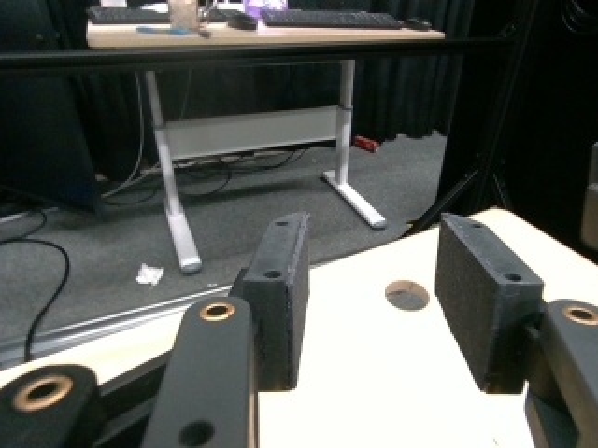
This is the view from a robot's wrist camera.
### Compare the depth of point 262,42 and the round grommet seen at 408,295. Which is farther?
Point 262,42, it's more distant.

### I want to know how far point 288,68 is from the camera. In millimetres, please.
1958mm, roughly.

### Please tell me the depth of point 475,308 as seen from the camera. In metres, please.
0.079m.

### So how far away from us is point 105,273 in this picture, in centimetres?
Looks like 142.4cm.

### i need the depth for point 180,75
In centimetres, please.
168.5cm or so.

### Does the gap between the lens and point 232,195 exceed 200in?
No.

